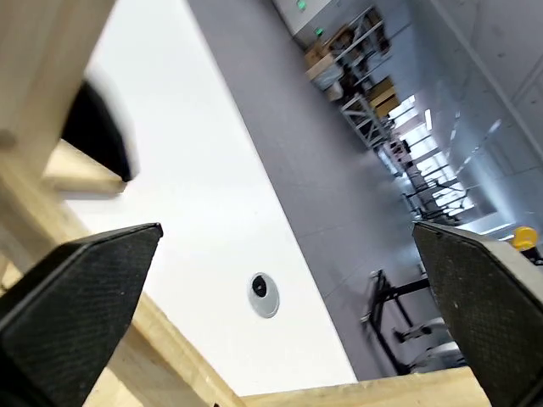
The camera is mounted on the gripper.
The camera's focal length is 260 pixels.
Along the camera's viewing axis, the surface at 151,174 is 10.9 inches out.
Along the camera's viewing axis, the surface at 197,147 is 13.9 inches out.
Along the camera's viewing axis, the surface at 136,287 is 3.2 inches out.
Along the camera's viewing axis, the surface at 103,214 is 8.6 inches out.
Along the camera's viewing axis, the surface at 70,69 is 4.1 inches out.
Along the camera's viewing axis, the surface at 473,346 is 2.7 inches out.
